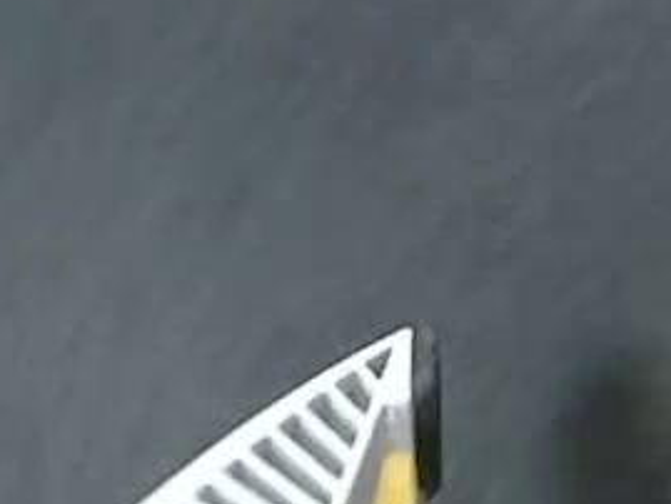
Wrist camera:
the spot at pixel (51, 422) z-depth (millimeters)	161
the spot at pixel (545, 320) z-depth (millimeters)	145
the spot at pixel (305, 143) z-depth (millimeters)	157
the spot at pixel (505, 228) z-depth (millimeters)	148
the spot at pixel (283, 170) z-depth (millimeters)	158
the spot at pixel (542, 133) z-depth (millimeters)	148
the spot at pixel (532, 280) depth (from camera) (millimeters)	146
line length the spot at pixel (542, 133) to the spot at pixel (283, 170) (millimeters)	36
